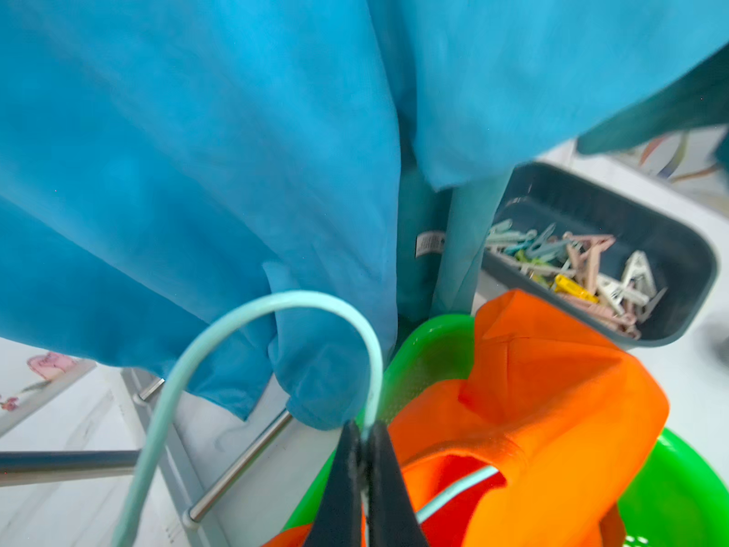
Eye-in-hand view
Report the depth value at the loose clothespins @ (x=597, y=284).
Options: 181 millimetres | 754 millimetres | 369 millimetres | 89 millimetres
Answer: 369 millimetres
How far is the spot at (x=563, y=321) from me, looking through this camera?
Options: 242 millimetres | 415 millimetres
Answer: 242 millimetres
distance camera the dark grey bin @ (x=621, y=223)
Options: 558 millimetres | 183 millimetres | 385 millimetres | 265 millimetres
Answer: 385 millimetres
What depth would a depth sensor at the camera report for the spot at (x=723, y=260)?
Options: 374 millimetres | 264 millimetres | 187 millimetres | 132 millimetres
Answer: 374 millimetres
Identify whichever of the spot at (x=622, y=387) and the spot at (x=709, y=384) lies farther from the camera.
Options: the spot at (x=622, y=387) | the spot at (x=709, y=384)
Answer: the spot at (x=709, y=384)
